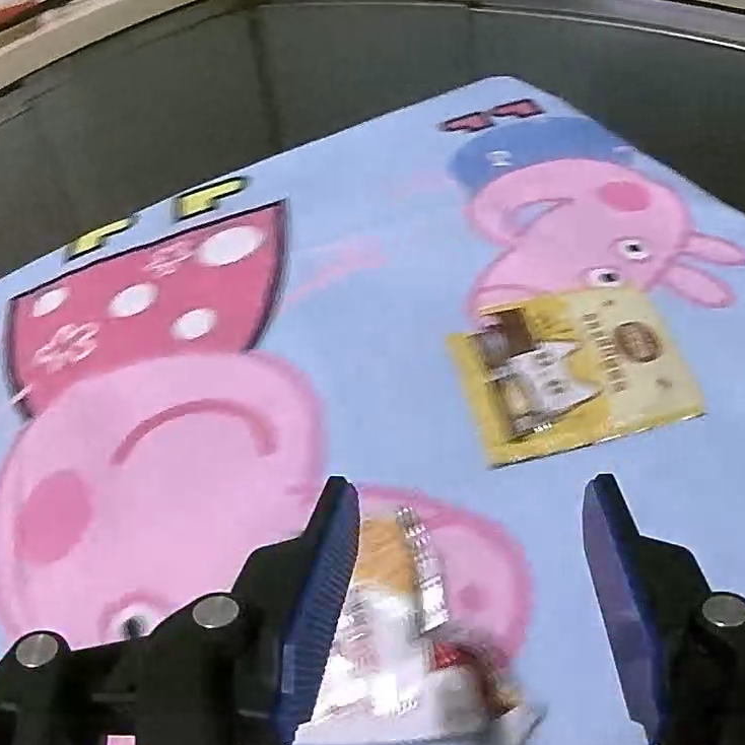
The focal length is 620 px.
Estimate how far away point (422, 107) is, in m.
0.486
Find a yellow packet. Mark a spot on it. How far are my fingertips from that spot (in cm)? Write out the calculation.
Where the fingertips would meet: at (465, 492), depth ≈ 13.1 cm
Yellow packet: at (569, 369), depth ≈ 26.5 cm
Forward = object depth − fingertip depth = 26.5 − 13.1 = 13.4 cm
Right of the fingertips ≈ 4.5 cm
Down from the fingertips ≈ -1.8 cm
Total distance = √(forward² + right² + down²) = √(13.4² + 4.5² + (-1.8)²) = 14.2 cm
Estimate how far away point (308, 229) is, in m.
0.371
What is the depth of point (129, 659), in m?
0.068
